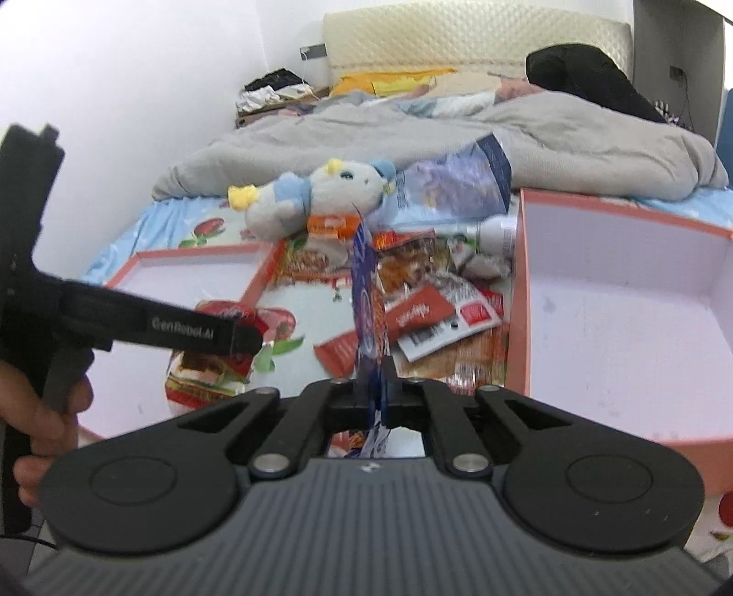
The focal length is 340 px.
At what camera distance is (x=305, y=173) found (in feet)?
2.121

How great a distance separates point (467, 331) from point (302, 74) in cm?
218.0

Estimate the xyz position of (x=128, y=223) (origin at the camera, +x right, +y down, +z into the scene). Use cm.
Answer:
(-97.8, -24.3, 109.6)

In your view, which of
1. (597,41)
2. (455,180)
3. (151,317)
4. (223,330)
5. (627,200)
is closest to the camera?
(151,317)

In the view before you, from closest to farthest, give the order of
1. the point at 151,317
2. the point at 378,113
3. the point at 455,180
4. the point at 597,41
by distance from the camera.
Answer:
1. the point at 151,317
2. the point at 455,180
3. the point at 378,113
4. the point at 597,41

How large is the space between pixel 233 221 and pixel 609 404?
69.3 centimetres

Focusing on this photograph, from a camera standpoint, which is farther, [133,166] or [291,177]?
[133,166]

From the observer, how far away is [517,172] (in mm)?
569

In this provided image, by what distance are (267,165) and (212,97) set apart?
124.0 cm

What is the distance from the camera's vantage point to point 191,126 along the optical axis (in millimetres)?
1366

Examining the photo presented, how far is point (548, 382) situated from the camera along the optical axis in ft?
0.973

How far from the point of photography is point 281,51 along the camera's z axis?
1.816 meters

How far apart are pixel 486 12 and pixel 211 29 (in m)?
1.485

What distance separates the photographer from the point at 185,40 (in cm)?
114.1

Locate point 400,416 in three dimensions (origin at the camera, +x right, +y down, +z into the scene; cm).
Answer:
(0.8, 3.8, 9.3)

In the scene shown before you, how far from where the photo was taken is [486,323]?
345 mm

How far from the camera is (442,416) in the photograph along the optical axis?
7.6 cm

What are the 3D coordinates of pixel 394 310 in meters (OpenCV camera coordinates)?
(0.025, 0.030, 0.377)

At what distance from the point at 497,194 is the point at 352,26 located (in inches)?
70.22

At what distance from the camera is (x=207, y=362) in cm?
19.0

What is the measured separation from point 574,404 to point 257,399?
30.5cm

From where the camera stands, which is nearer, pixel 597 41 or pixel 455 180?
pixel 455 180

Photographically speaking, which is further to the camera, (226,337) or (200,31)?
(200,31)
